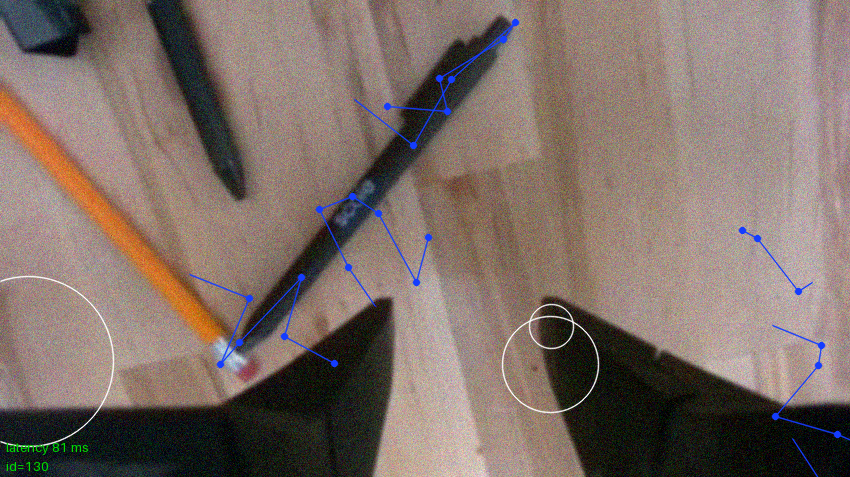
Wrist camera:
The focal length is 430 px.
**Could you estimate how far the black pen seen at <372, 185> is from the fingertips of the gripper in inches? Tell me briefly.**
2.2 inches in a straight line.

